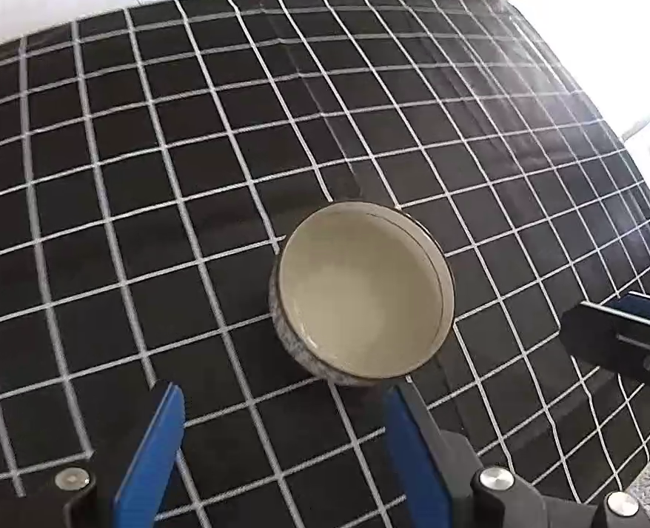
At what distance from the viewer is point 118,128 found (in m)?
0.300

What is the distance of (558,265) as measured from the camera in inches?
14.43

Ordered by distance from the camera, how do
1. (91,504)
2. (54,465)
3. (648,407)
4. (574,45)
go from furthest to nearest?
(574,45), (648,407), (54,465), (91,504)

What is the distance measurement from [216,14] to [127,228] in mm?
237

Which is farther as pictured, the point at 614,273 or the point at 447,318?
the point at 614,273

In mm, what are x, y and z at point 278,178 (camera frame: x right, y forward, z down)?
(-33, 319, -61)

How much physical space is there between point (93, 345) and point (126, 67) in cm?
23.0

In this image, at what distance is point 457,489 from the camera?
7.4cm

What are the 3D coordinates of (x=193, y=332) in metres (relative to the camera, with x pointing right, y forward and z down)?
(-0.078, 0.261, 0.041)

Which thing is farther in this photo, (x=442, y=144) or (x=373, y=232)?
(x=442, y=144)

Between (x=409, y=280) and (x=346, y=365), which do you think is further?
(x=409, y=280)

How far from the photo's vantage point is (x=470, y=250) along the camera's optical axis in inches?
13.49

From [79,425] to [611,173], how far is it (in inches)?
22.46

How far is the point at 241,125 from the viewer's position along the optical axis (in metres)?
0.329

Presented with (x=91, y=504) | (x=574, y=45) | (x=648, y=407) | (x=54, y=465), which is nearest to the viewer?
(x=91, y=504)

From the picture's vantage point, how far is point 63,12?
87.1 cm

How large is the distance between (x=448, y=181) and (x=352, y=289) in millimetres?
164

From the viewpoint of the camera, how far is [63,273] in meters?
0.250

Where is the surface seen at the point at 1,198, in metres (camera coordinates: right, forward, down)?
(-0.223, 0.255, -0.047)

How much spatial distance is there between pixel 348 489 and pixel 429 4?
20.23 inches

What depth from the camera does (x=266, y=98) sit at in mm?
346

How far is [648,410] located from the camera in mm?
342

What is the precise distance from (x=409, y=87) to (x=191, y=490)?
374 mm
